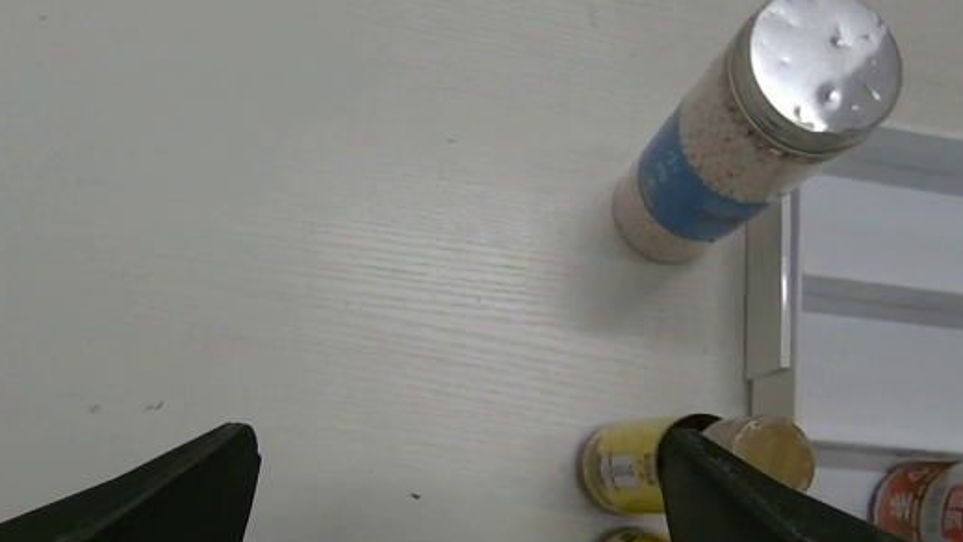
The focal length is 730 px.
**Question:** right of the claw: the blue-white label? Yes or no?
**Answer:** yes

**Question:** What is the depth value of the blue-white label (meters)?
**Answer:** 0.320 metres

